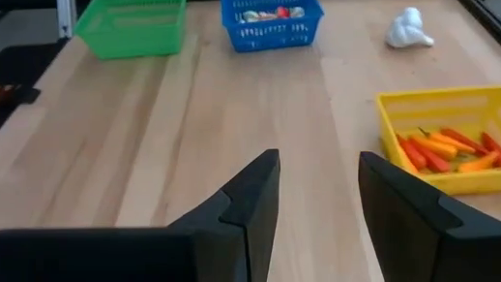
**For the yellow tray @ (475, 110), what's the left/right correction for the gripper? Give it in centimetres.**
Right: 20.4 cm.

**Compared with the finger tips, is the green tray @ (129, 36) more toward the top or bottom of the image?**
Top.

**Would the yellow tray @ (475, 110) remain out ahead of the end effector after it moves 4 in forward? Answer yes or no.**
Yes.

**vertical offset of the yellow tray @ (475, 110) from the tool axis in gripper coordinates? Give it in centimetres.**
Down: 7.5 cm.

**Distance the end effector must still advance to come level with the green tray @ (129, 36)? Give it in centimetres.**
Approximately 37.3 cm.

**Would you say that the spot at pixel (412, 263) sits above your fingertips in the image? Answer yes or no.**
No.

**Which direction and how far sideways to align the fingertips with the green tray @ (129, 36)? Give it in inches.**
Left: 9.9 in.

